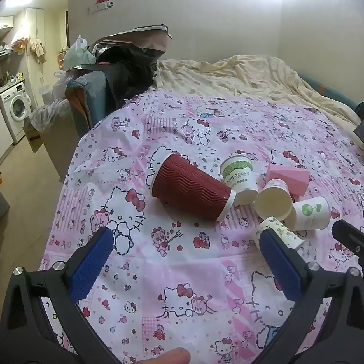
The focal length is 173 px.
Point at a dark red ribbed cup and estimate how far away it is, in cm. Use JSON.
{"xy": [190, 190], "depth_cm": 26.6}
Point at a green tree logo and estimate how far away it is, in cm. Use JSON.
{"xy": [309, 212], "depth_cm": 24.8}
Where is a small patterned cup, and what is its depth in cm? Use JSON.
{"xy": [274, 199], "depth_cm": 27.0}
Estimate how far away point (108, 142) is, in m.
0.410
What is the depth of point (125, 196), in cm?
30.8
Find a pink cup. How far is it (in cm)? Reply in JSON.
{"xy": [288, 179], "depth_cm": 32.3}
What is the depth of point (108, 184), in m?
0.323
